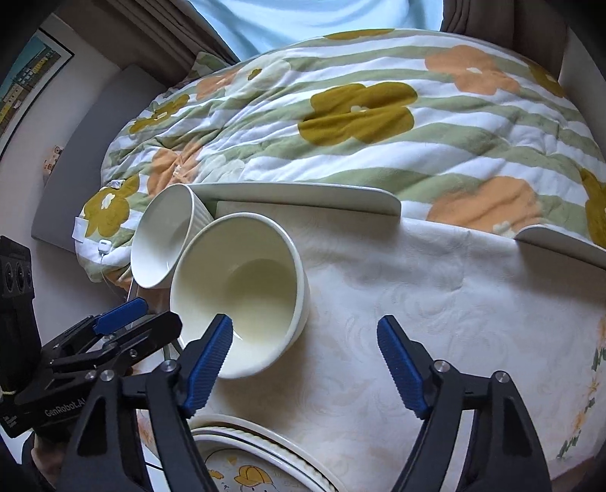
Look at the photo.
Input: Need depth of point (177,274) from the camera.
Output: Looks like 17.1 centimeters.
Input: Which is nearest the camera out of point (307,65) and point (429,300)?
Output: Looks like point (429,300).
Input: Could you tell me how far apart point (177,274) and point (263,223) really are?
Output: Roughly 8.4 centimeters.
